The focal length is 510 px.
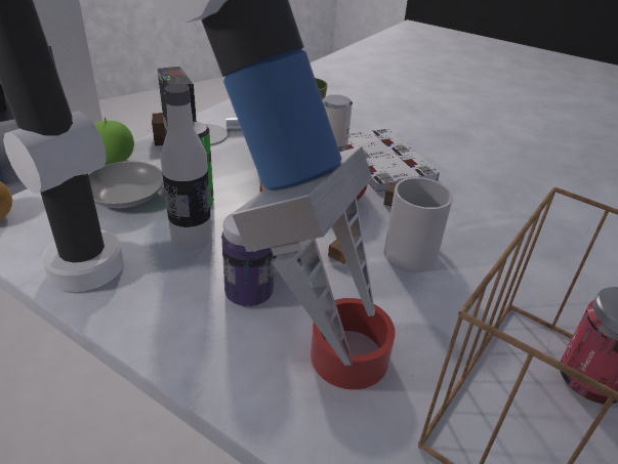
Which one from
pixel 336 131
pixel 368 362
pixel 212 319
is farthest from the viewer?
pixel 336 131

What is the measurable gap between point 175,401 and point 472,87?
111.1cm

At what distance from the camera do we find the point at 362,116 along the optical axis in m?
1.133

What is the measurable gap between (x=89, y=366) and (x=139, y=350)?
1.170 meters

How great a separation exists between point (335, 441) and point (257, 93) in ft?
1.196

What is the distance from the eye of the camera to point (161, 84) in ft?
2.663

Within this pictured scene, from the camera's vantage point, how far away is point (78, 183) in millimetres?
593

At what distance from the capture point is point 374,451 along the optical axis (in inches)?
20.00

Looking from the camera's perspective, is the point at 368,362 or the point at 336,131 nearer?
the point at 368,362

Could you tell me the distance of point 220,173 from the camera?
0.904 m

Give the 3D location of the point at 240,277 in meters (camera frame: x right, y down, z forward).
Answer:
(-0.082, 0.053, 0.615)

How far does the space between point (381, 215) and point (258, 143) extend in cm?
53.5

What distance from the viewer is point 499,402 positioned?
0.559m

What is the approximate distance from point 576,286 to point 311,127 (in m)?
0.569

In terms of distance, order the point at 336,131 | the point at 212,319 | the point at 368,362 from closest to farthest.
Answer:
the point at 368,362 < the point at 212,319 < the point at 336,131

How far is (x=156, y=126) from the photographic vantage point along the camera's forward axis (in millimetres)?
949

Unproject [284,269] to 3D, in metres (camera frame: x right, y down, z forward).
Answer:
(-0.014, 0.022, 0.302)

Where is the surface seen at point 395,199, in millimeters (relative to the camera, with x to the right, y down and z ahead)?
(116, -45, 683)

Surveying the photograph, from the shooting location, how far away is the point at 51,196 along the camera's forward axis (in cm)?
58.8

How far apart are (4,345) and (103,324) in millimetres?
1295

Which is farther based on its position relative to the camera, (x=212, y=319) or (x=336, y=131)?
(x=336, y=131)

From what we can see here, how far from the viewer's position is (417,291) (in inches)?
27.15
